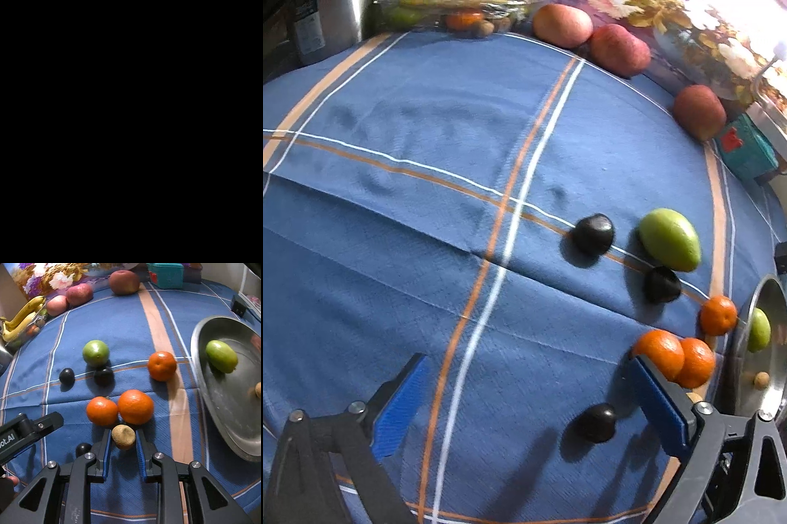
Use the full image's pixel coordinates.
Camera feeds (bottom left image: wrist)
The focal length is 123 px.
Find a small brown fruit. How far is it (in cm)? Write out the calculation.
Position in the image: (123, 436)
Endpoints: (117, 425), (131, 448)
Size in the image = sqrt((131 - 117)^2 + (448 - 425)^2) = 27 px
True size: about 2.6 cm
Distance = focal length * true size / size in the image = 123 * 2.6 / 27 = 11.8 cm
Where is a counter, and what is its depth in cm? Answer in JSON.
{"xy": [123, 323], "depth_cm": 18.8}
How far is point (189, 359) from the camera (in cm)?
14.7
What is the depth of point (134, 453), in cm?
13.5
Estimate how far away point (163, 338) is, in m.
0.163
